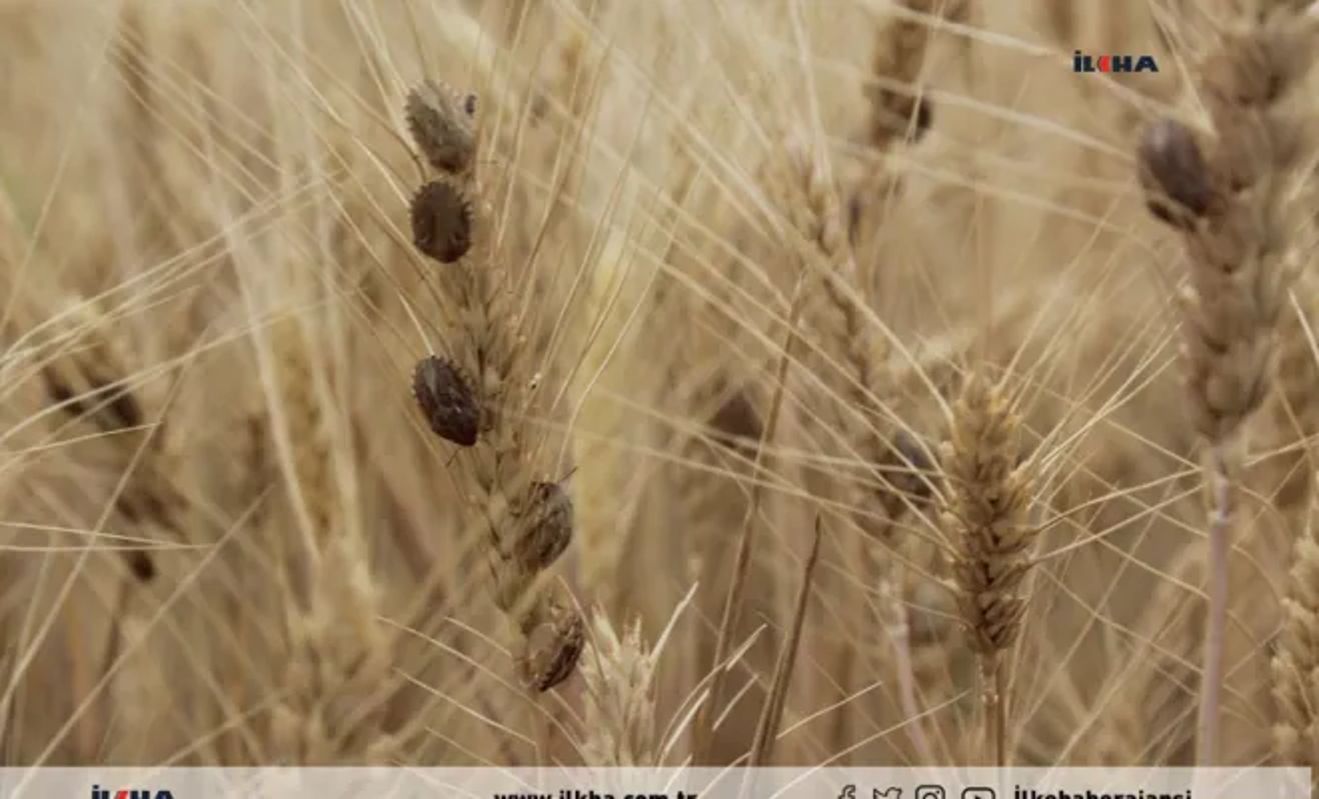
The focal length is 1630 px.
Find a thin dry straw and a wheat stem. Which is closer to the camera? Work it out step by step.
Thin dry straw: pixel (748, 538), depth ≈ 20.9 cm
Wheat stem: pixel (1216, 610), depth ≈ 17.8 cm
Depths: 17.8 < 20.9
Closer to the camera: wheat stem
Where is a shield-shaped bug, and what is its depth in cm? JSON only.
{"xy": [442, 126], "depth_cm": 18.1}
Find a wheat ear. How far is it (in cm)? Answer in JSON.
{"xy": [490, 392], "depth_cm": 18.9}
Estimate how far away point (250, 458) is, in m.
0.255
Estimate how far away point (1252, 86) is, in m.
0.166
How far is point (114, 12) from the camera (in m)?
0.256
